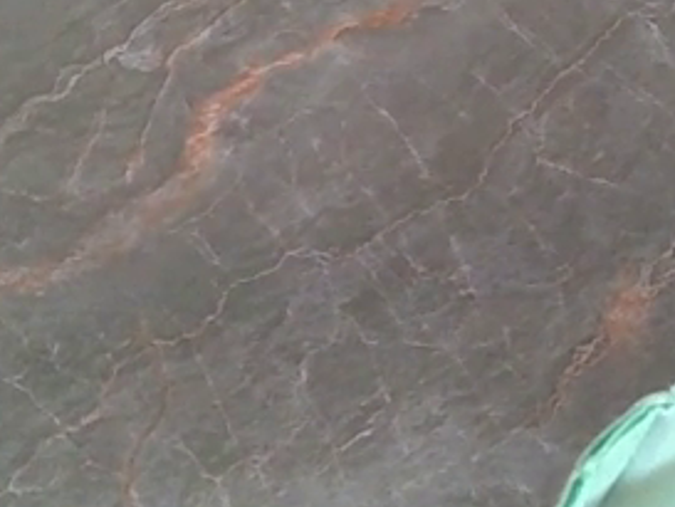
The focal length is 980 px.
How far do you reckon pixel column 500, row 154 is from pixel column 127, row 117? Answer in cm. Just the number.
9.4
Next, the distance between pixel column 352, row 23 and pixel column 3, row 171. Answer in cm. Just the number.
9.4
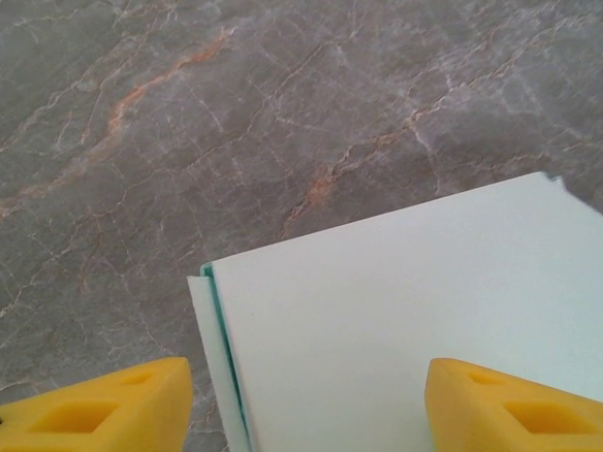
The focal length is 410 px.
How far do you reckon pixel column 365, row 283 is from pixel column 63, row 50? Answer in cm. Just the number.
20.8
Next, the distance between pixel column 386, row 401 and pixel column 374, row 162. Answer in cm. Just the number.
12.6
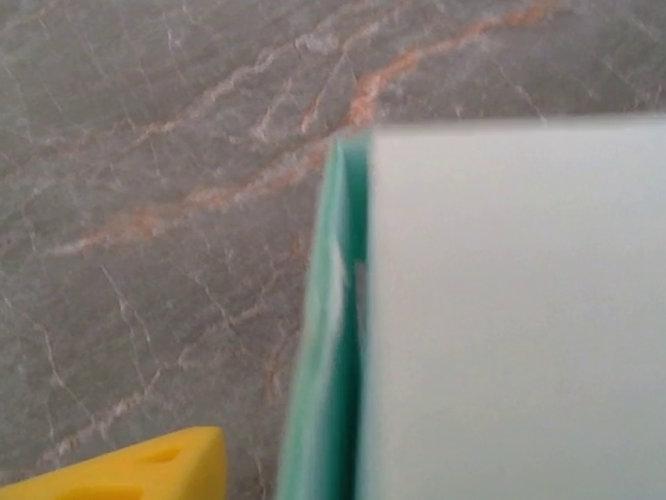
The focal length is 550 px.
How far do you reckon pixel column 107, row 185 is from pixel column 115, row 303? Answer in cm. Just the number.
3.7
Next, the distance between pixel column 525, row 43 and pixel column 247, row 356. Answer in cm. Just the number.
12.5
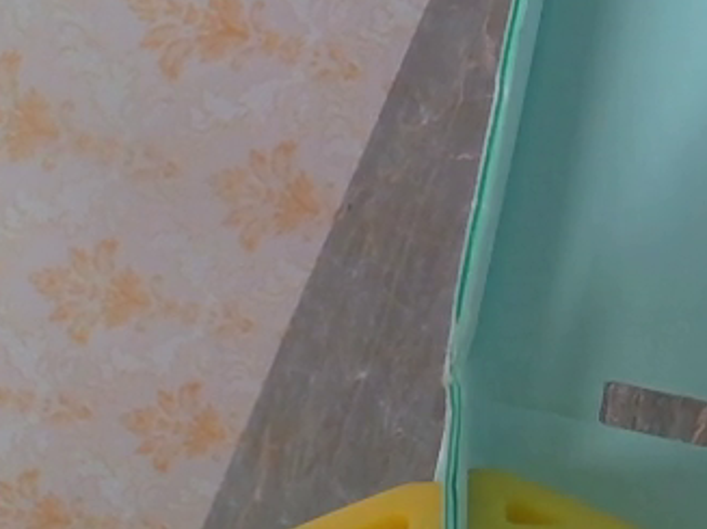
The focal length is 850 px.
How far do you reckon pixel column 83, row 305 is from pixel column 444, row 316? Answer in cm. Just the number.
20.9
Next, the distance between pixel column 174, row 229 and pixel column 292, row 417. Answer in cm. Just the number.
10.6
